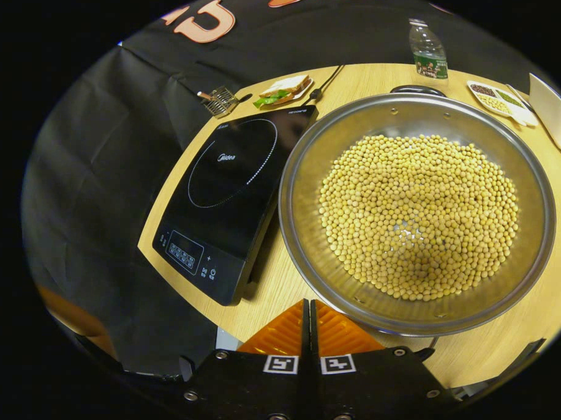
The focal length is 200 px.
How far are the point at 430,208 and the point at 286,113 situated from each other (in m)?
0.288

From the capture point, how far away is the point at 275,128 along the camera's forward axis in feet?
1.010

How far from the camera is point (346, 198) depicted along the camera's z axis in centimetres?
21.1

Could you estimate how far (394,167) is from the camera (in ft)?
0.646

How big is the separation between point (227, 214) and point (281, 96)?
363 mm

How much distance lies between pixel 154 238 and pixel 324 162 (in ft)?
1.187

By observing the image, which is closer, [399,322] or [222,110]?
[399,322]

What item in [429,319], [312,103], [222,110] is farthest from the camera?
[222,110]

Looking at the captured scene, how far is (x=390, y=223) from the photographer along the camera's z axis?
0.568 feet

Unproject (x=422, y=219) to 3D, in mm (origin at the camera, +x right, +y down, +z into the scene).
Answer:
(139, 10, 156)

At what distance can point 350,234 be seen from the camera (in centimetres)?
18.9

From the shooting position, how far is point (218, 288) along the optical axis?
0.702 ft

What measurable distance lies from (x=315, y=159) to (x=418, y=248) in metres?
0.154

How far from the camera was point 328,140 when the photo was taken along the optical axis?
0.213 m

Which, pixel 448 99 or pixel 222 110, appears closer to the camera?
pixel 448 99

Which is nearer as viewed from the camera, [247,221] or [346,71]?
[247,221]

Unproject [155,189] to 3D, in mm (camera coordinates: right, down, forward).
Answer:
(-609, -119, 813)

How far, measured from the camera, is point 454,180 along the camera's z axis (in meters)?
0.148

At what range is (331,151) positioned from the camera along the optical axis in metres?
0.221

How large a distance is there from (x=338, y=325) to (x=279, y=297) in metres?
0.144

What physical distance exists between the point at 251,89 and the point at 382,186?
719 millimetres

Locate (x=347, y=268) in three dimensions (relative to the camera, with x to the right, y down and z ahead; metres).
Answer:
(0.064, 0.065, 0.173)

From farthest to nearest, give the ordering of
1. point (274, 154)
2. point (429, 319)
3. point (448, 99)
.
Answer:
point (274, 154)
point (448, 99)
point (429, 319)
